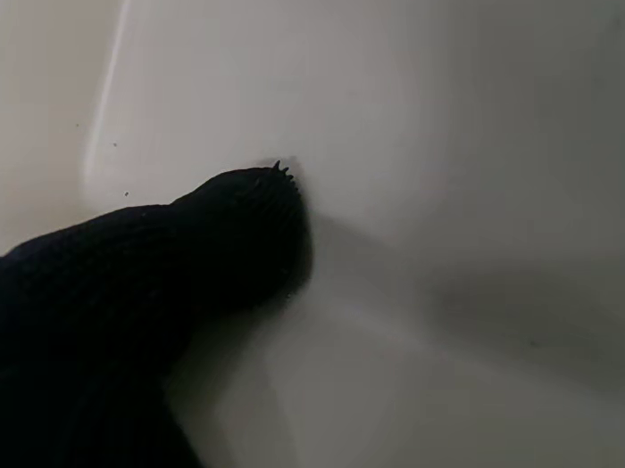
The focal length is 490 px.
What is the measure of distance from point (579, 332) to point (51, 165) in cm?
15.5

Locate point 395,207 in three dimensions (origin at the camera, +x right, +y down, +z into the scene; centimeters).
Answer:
(1.4, -0.5, 9.3)

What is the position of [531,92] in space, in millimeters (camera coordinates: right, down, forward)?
(32, -21, 82)

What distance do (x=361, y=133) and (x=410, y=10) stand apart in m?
0.024

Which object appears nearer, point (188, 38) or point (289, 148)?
point (289, 148)

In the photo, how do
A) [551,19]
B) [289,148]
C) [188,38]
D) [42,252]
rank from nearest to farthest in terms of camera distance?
[42,252]
[551,19]
[289,148]
[188,38]

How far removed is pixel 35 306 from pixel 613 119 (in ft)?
0.263

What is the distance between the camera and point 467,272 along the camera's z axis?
85 mm

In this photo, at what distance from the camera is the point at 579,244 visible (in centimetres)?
7.6

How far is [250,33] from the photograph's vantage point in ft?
0.396

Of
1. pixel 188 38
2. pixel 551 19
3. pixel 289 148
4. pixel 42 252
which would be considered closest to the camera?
pixel 42 252

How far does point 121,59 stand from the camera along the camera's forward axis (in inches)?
6.17

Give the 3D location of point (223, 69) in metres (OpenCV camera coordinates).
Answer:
(-0.023, -0.043, 0.126)

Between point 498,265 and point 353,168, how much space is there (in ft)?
0.105

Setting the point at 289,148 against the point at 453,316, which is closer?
the point at 453,316

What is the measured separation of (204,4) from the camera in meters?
0.133

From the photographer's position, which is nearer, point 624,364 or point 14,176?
point 624,364

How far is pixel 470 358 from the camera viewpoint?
0.081 m

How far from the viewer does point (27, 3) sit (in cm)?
14.5

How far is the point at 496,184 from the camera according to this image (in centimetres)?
8.3

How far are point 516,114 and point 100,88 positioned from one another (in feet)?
0.439

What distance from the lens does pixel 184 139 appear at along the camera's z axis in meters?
0.133

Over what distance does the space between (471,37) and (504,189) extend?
27 mm
